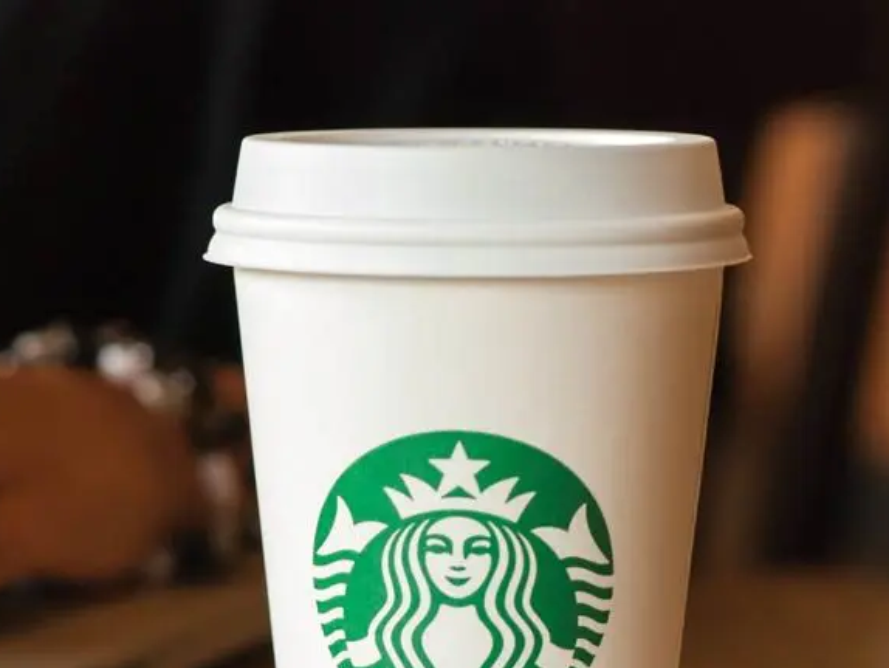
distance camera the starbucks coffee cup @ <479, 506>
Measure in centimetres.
48.8 cm
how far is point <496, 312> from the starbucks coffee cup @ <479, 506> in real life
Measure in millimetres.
32 mm
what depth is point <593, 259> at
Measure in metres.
0.480 m
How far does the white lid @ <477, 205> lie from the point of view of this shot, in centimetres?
47.9 cm
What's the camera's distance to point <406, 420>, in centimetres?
49.0 cm
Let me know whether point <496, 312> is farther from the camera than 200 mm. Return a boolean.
true
